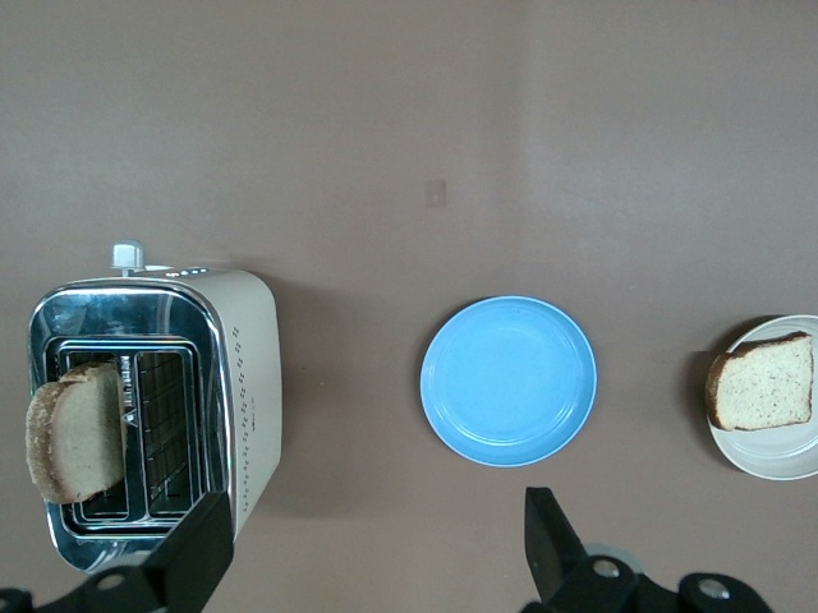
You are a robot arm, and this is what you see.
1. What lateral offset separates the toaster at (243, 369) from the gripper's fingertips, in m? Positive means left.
+0.135
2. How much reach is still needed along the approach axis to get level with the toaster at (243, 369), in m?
0.258
